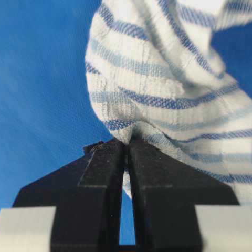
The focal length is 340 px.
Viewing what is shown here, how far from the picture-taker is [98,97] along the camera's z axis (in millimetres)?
160

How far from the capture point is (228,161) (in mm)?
167

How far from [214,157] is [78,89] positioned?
77mm

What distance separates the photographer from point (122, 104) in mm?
158

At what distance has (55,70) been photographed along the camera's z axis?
0.581 ft

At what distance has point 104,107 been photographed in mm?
158

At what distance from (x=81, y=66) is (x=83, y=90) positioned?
1.2cm

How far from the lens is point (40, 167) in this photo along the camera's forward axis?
0.596 feet

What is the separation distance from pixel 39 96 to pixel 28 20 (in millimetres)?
39

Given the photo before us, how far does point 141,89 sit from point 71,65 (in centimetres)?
4.3

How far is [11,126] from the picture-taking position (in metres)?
0.18

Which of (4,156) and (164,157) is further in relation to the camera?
(4,156)

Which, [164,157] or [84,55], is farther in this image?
[84,55]

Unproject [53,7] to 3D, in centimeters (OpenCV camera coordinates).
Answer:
(-3.7, -6.0, 17.3)

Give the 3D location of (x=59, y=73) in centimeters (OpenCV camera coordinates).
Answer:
(-3.5, -2.7, 17.7)

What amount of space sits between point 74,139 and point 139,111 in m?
0.04

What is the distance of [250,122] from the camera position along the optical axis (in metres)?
0.16

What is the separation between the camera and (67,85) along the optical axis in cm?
17.7

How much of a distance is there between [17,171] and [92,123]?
0.05 m

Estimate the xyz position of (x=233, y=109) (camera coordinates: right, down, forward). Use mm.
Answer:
(52, -8, 165)
